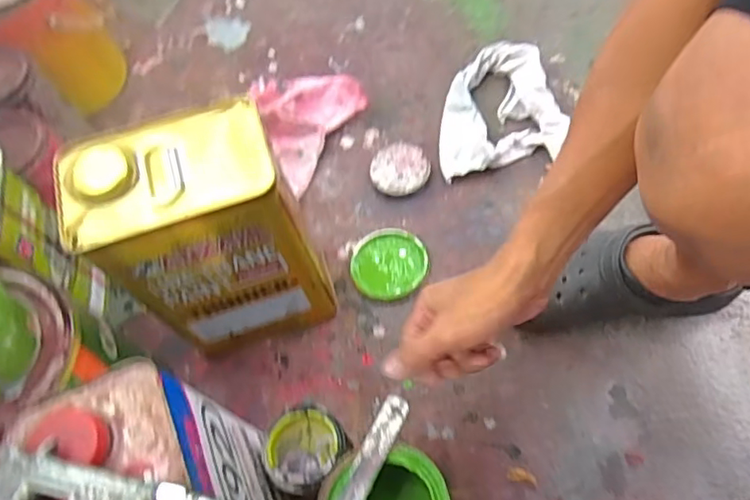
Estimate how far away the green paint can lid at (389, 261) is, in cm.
67.1
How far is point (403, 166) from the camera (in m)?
0.72
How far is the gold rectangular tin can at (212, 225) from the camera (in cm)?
53.8
